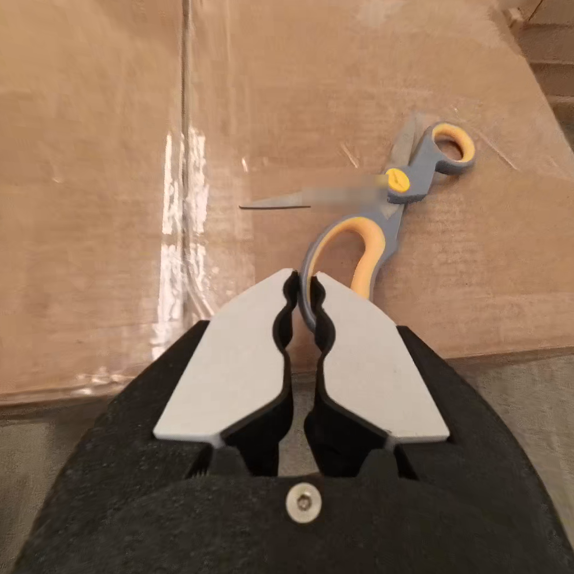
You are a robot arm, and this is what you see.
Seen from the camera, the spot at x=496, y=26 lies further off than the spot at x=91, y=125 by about 78 mm.
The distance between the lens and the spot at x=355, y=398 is 68 mm.
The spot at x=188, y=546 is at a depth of 43 mm.
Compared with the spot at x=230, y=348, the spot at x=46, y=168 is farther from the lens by 126 mm.
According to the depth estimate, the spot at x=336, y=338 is 87 mm from the camera.
